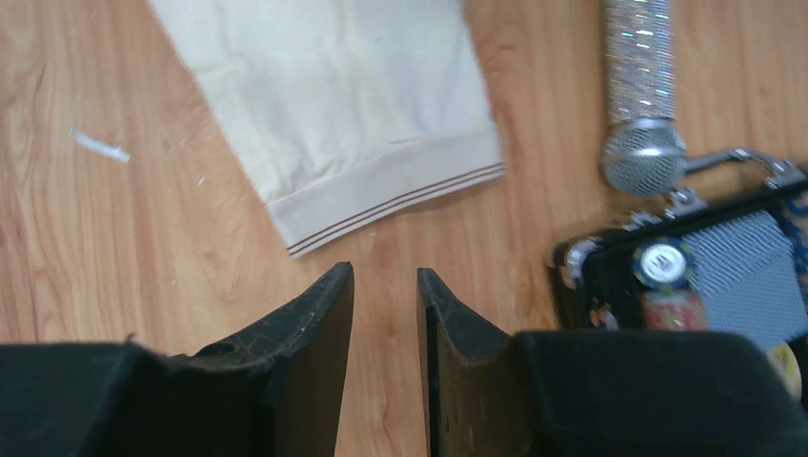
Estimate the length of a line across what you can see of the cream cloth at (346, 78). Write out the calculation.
Physical span ≈ 16.4 cm
Edges: (222, 128), (467, 31)
Span in the image = √((467 − 222)² + (128 − 31)²) = 264 px
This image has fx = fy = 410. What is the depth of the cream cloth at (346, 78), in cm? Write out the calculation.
Distance = focal length × physical span ÷ span in the image = 410 × 16.4 ÷ 264 = 25.5 cm
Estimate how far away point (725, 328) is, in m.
0.297
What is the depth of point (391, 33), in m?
0.252
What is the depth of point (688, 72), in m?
0.326
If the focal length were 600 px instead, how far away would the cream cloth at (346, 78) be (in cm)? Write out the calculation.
Distance = focal length × physical span ÷ span in the image = 600 × 16.4 ÷ 264 = 37.3 cm
